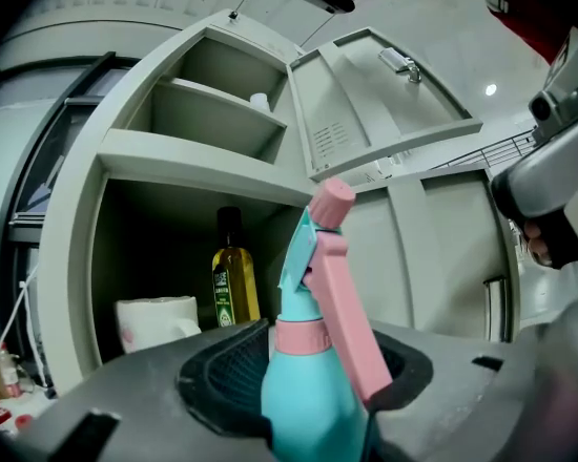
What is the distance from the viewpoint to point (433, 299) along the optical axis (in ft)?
0.422

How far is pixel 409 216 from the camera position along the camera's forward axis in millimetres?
159

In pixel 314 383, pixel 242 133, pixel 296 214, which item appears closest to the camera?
pixel 314 383

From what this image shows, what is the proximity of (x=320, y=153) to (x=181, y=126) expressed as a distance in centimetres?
31.2

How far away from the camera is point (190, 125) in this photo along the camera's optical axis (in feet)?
0.956

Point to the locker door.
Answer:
[374, 101]

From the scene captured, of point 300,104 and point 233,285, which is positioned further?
point 300,104

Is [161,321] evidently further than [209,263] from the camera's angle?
No

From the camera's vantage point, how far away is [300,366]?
0.060 m

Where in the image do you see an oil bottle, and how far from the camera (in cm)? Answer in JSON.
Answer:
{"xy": [233, 280], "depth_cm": 18.5}

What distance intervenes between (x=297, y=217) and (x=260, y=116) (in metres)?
0.237

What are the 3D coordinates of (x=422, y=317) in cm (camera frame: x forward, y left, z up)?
(13.0, -15.2, -9.7)

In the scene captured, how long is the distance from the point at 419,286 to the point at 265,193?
0.211 metres

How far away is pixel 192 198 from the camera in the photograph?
20.1cm

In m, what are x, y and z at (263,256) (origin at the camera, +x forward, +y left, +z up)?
(0.363, 0.060, -0.059)

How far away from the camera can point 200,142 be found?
1.139 feet

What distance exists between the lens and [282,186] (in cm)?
18.7

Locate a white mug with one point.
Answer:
(157,320)

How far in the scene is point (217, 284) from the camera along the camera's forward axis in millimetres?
191

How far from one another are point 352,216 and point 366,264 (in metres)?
0.067
